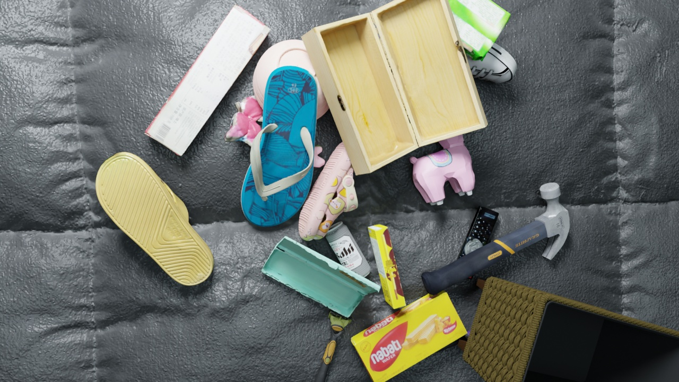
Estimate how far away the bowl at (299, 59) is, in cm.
83.8
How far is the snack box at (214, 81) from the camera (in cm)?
85.1
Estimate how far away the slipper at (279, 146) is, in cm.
81.6
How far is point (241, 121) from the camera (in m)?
0.84
